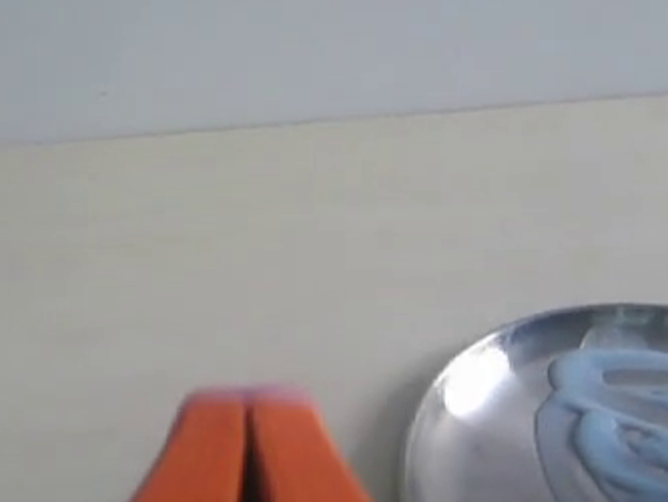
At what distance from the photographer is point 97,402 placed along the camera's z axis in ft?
1.52

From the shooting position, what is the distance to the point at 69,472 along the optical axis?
42.9 centimetres

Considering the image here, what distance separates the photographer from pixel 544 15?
2.198ft

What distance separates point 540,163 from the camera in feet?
2.13

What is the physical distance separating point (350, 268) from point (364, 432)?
12.2cm

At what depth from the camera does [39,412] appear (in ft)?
1.50

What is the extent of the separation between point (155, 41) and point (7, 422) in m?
0.28

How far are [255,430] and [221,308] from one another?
1.373ft

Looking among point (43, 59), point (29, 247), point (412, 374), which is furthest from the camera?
point (43, 59)

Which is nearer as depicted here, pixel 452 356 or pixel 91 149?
pixel 452 356

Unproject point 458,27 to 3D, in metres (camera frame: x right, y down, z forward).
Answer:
(0.083, -0.149, 0.663)

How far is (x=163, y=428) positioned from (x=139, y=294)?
3.89 inches

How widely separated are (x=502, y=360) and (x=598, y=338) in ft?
0.17

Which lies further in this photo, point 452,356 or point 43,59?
point 43,59

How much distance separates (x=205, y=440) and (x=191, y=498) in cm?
1.2

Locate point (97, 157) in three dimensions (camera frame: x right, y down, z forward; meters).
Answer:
(-0.156, -0.061, 0.640)

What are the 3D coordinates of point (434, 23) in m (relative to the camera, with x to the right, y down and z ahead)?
(0.066, -0.151, 0.657)

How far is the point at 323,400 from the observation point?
1.544 feet

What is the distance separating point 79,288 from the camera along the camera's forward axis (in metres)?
0.53

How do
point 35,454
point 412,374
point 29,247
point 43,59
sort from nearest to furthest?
point 35,454 < point 412,374 < point 29,247 < point 43,59

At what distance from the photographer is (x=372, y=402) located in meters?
0.47

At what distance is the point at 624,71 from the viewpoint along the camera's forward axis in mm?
711

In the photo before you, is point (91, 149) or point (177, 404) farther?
point (91, 149)
